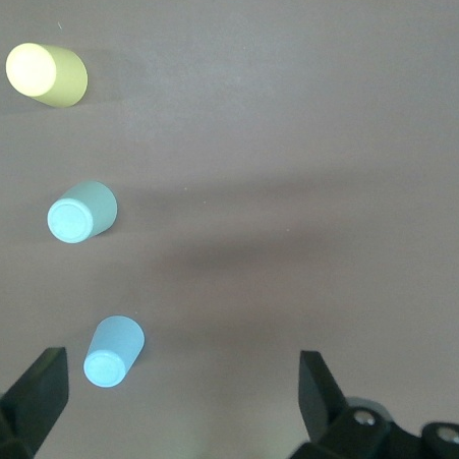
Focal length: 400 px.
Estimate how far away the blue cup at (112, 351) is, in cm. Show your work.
Actual size ≈ 10.2 cm
Edge pixels: (96, 385), (129, 318)
Apparent size = sqrt((129 - 96)^2 + (385 - 318)^2) = 75 px
Distance from the camera = focal length * actual size / apparent size = 400 * 10.2 / 75 = 54.4 cm
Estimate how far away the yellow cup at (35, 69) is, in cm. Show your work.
Actual size ≈ 9.6 cm
Edge pixels: (7, 60), (85, 86)
Apparent size = sqrt((85 - 7)^2 + (86 - 60)^2) = 82 px
Distance from the camera = focal length * actual size / apparent size = 400 * 9.6 / 82 = 46.8 cm
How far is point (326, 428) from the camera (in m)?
0.11
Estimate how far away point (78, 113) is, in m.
0.53
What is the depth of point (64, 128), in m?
0.53
